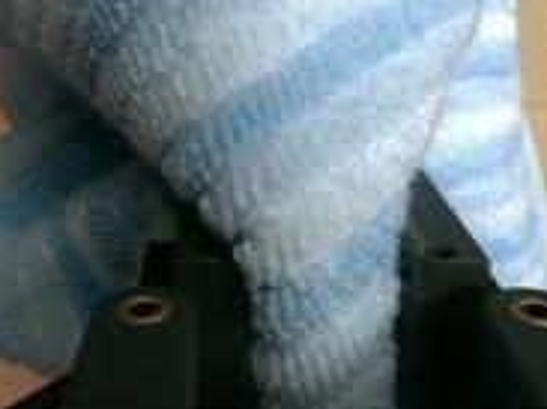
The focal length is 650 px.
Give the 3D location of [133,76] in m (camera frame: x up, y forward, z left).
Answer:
(0.016, 0.080, 0.018)

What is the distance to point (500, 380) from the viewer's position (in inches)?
2.70

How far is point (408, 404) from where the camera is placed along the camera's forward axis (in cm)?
8.4

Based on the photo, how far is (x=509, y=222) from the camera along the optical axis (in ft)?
0.360

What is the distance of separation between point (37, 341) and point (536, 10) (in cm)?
48.6

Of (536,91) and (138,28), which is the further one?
(536,91)

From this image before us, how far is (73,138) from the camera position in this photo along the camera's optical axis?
116mm

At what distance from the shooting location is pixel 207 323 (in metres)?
0.079

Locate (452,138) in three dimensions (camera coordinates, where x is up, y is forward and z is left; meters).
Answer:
(0.011, 0.105, -0.029)

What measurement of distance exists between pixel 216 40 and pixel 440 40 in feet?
0.110

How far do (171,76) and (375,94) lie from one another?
27mm

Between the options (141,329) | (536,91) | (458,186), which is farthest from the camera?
(536,91)

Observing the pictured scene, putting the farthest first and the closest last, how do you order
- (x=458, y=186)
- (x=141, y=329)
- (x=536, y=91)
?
(x=536, y=91) → (x=458, y=186) → (x=141, y=329)

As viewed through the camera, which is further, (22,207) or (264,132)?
(22,207)

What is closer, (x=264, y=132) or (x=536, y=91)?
(x=264, y=132)

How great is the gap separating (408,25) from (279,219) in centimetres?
3.3

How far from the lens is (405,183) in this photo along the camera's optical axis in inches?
3.48

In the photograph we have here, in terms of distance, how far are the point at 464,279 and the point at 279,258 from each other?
22mm

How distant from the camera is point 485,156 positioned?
0.107 metres

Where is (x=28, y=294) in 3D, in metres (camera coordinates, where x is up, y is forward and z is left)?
(-0.016, 0.115, 0.044)

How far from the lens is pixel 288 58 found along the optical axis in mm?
80

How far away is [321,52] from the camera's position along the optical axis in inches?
3.23
